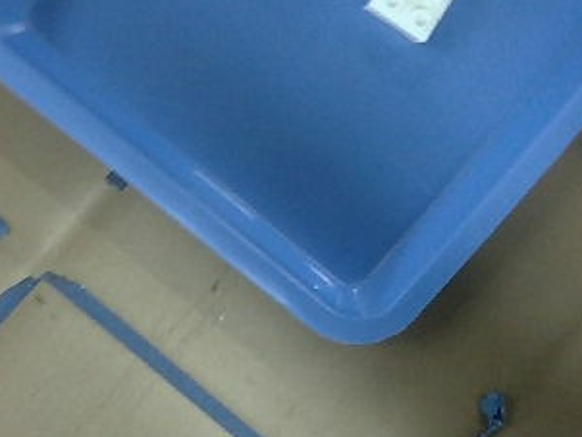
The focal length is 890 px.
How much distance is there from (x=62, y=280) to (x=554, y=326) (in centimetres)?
26.4

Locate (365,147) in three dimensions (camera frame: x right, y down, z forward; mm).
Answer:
(38, -37, 461)

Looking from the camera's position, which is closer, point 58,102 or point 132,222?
point 58,102

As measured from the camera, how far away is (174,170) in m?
0.44

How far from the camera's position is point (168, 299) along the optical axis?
1.537 feet

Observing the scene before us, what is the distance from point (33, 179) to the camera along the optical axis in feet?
1.49

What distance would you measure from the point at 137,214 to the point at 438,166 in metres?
0.16

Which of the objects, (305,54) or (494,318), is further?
(494,318)

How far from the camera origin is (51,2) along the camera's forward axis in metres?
0.44

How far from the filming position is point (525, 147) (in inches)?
17.38

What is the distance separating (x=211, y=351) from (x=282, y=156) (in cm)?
11.0

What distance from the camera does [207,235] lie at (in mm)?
431

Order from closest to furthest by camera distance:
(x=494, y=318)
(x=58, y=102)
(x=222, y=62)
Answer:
1. (x=58, y=102)
2. (x=222, y=62)
3. (x=494, y=318)

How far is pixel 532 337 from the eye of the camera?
0.48m

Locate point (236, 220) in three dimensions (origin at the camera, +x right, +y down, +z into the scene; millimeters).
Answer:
(-27, 1, 448)

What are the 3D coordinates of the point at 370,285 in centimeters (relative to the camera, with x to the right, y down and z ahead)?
(4.2, 3.5, 46.8)

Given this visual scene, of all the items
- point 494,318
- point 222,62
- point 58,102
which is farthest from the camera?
point 494,318

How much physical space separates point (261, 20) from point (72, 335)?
7.48 inches

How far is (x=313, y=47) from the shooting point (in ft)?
1.48

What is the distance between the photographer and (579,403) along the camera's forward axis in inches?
19.42

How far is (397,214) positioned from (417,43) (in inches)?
3.48

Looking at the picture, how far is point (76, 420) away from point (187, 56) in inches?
7.90
